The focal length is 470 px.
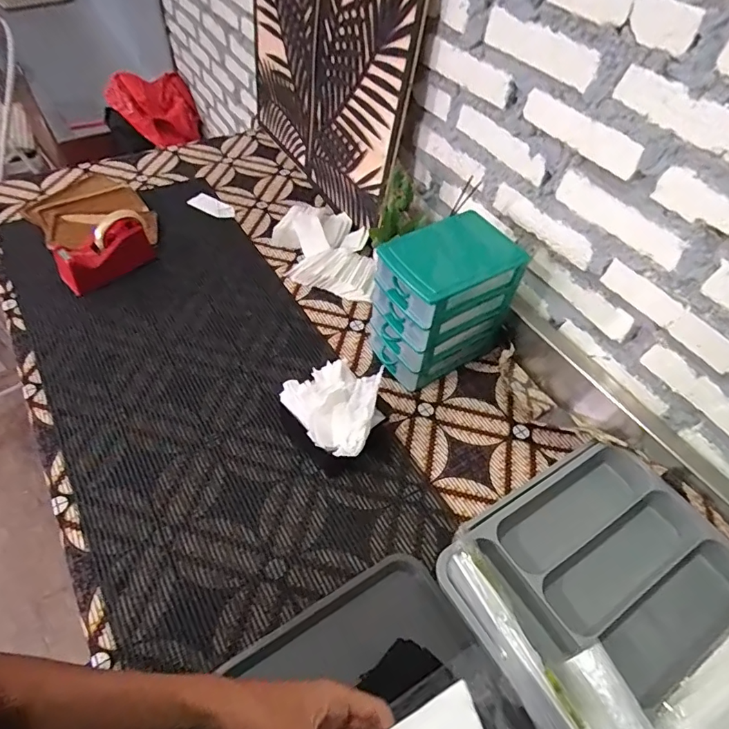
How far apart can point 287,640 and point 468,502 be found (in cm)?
30.0

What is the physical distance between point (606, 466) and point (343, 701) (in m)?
0.515

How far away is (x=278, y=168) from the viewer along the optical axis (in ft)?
4.030

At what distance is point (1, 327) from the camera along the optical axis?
142.8 cm

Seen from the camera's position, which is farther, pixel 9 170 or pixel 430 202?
pixel 9 170

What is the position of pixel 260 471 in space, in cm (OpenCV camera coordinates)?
(-15.0, 15.5, 67.5)

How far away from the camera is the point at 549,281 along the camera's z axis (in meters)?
0.768

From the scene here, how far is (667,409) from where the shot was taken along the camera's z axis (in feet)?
2.179

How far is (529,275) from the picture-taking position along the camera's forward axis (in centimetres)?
79.6

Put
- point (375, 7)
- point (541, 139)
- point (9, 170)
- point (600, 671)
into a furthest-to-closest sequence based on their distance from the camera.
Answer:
point (9, 170) → point (375, 7) → point (541, 139) → point (600, 671)

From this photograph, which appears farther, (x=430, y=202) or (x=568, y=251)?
(x=430, y=202)

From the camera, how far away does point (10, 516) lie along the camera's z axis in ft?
4.864

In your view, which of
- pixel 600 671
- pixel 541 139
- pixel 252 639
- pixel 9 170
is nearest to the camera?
pixel 600 671

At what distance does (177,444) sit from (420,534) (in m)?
0.372

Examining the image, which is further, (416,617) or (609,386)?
(609,386)

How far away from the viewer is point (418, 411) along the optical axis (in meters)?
0.769

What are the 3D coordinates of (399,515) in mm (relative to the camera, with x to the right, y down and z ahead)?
(48, 210, 655)

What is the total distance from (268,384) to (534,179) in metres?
0.514

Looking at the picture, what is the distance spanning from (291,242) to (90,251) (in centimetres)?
38.2

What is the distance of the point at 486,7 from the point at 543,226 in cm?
31.0

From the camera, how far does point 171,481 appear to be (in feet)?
2.144

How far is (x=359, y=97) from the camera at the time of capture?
956 mm

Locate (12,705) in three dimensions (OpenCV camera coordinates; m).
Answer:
(-0.256, 0.247, 0.331)
